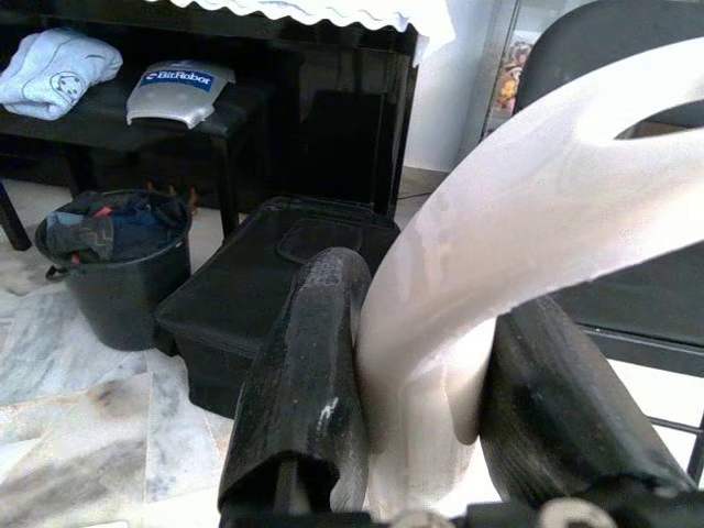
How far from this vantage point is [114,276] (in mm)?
825

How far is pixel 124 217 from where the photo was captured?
35.31 inches

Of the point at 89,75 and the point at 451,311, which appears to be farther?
the point at 89,75

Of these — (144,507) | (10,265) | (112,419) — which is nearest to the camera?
(144,507)

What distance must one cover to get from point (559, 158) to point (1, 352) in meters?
1.201

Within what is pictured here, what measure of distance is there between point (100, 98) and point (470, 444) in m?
1.056

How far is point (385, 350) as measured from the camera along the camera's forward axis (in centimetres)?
6.5

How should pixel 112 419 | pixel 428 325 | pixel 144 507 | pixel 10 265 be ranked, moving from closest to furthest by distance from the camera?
pixel 428 325
pixel 144 507
pixel 112 419
pixel 10 265

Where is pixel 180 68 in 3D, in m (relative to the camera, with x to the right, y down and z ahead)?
(-0.354, -0.391, 0.917)

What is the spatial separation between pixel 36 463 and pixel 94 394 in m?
0.143

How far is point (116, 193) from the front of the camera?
3.143 feet

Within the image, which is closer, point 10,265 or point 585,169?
point 585,169

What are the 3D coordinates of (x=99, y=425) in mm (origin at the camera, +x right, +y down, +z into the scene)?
(-479, 316, 841)

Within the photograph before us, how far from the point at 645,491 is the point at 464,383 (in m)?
0.035

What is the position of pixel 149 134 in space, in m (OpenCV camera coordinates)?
(-0.396, -0.240, 0.864)

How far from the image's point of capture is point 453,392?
0.065 meters

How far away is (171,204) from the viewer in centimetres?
95.1

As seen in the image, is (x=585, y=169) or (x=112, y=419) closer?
(x=585, y=169)

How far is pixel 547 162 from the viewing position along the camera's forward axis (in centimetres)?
7.8

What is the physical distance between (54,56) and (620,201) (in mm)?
1129

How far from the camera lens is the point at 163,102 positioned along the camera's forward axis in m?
0.843

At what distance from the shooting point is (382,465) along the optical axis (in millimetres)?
74

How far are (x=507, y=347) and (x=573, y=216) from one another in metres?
0.025
